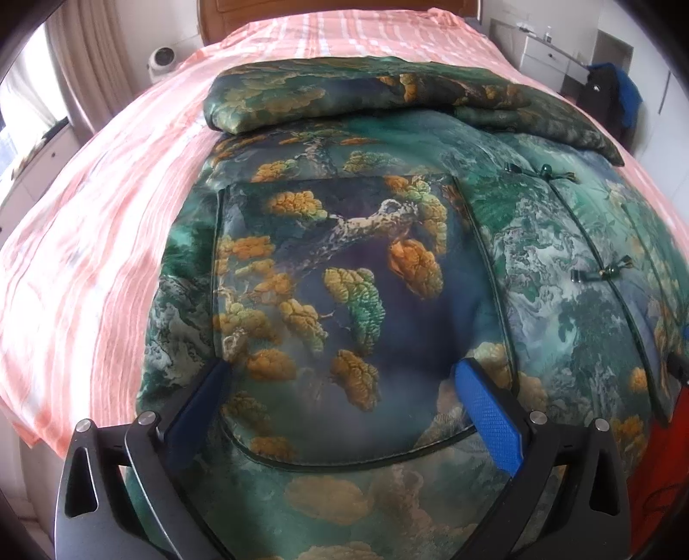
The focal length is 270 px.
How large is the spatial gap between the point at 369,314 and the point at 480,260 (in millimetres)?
62

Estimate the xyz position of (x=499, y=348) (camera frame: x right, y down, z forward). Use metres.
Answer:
(0.066, 0.027, 0.095)

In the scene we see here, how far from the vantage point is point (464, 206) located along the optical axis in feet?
0.43

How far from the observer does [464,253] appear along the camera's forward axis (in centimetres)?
11.5

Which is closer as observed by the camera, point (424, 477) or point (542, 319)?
point (424, 477)

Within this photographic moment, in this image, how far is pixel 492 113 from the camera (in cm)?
19.5

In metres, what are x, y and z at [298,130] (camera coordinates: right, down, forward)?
(-0.033, -0.117, 0.175)

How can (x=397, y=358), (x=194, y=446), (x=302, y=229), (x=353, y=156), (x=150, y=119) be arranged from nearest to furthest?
1. (x=194, y=446)
2. (x=397, y=358)
3. (x=302, y=229)
4. (x=353, y=156)
5. (x=150, y=119)

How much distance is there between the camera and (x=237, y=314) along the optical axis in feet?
0.33

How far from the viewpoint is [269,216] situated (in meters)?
0.12

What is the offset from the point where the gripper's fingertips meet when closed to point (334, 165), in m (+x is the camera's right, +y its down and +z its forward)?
(-0.004, -0.104, 0.013)

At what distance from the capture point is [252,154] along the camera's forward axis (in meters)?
0.15

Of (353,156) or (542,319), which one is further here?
(353,156)

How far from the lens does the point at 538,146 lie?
0.603 feet

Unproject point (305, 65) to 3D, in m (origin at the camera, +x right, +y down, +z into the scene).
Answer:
(-0.039, -0.234, 0.210)

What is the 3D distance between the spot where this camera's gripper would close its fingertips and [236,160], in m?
0.14

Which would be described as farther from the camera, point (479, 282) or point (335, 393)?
point (479, 282)

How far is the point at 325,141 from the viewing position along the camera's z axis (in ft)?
0.53

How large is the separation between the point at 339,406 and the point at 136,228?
20.3cm

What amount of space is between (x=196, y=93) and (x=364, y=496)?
60.4cm

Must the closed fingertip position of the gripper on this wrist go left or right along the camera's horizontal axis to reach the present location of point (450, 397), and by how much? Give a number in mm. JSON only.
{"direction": "right", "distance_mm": 41}

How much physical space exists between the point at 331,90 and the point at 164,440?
23.9 cm

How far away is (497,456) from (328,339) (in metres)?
0.07

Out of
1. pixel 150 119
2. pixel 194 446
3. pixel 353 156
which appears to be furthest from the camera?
pixel 150 119

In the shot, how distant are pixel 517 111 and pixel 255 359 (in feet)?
1.06

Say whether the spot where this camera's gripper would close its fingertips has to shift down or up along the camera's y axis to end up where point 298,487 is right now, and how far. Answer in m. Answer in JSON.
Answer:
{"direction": "down", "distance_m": 0.034}

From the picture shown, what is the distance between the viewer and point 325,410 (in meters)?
0.08
